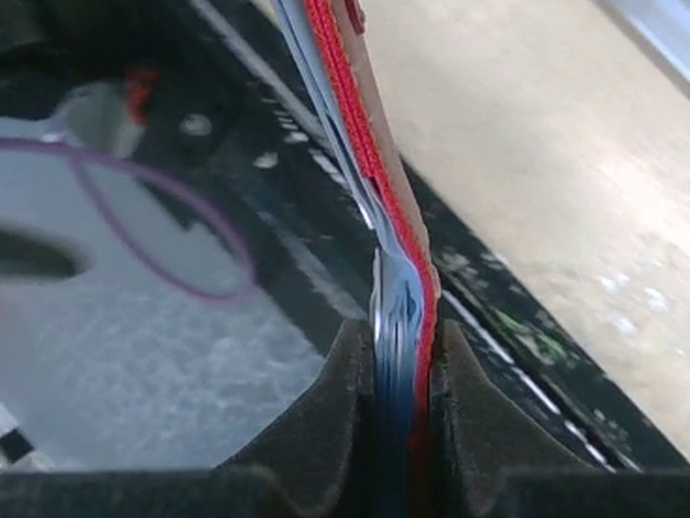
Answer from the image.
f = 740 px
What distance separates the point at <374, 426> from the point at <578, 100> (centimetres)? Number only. 29.7
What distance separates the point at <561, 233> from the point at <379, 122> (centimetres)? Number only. 28.7
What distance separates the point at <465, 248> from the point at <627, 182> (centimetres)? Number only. 10.0
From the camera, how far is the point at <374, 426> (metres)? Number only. 0.090
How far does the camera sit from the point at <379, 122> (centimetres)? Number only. 11.5
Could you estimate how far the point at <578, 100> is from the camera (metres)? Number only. 0.348
